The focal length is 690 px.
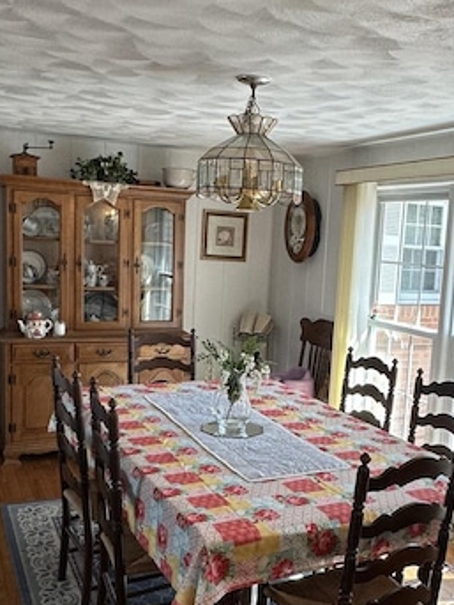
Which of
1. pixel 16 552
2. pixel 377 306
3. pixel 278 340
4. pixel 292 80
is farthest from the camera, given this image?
pixel 278 340

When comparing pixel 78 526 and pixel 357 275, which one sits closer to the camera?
pixel 78 526

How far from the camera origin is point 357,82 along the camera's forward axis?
288 centimetres

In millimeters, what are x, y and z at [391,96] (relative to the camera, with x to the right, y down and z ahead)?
(760, -935, 3134)

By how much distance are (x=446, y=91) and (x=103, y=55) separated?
143 centimetres

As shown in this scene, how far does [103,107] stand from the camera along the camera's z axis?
389 centimetres

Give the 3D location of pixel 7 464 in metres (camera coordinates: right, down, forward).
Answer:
(-1.47, 1.11, 4.80)

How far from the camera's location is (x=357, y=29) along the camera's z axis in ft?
7.14

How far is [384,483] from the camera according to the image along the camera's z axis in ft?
6.22

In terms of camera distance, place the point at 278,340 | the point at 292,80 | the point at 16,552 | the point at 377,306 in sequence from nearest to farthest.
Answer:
the point at 292,80 → the point at 16,552 → the point at 377,306 → the point at 278,340

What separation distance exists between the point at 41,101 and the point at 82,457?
208cm

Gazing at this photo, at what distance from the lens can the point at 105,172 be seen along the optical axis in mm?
4919

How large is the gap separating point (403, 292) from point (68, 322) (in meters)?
2.35

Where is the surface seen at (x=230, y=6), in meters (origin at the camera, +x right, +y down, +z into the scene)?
(0.02, -0.86, 2.06)

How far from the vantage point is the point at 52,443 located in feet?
16.1

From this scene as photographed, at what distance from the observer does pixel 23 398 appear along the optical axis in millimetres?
4830

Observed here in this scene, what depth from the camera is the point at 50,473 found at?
4682 mm

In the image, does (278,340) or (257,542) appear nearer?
(257,542)

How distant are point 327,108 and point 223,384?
1471mm

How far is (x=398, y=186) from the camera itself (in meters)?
4.44

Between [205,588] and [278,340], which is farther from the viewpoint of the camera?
[278,340]

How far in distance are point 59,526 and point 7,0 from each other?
269 cm

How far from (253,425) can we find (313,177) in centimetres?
277
